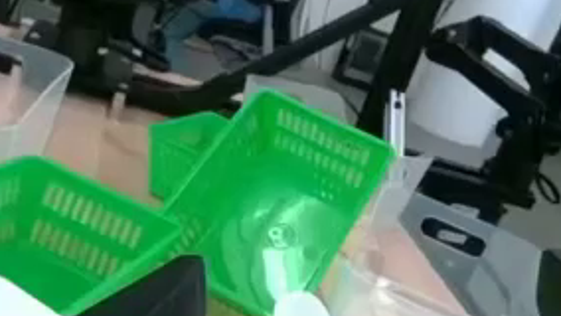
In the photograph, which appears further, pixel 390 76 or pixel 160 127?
pixel 390 76

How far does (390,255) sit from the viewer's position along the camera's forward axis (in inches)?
23.64

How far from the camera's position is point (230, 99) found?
0.80 meters

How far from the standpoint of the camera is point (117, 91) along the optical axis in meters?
0.73

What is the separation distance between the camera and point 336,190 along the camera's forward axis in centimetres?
53.1

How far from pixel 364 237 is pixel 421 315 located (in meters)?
0.13

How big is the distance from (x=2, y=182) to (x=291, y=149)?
0.750ft

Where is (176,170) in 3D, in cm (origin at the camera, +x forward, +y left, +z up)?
(56.2, 8.9, -1.2)

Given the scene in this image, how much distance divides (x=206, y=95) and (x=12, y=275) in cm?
43.4

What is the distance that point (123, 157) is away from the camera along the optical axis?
601mm

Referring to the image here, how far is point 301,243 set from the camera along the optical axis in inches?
18.98

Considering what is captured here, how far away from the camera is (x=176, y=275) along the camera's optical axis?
0.10 meters

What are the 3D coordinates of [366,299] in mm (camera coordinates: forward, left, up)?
(494, -67, -110)

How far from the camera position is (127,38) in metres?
0.74

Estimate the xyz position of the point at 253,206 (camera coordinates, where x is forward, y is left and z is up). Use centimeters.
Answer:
(51.0, 2.0, -3.9)

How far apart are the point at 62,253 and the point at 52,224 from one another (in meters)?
0.02

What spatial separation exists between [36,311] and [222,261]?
20.1 cm

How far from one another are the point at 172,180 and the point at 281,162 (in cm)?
9.8

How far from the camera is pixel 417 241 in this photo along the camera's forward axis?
0.69m

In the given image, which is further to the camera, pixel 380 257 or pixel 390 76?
pixel 390 76
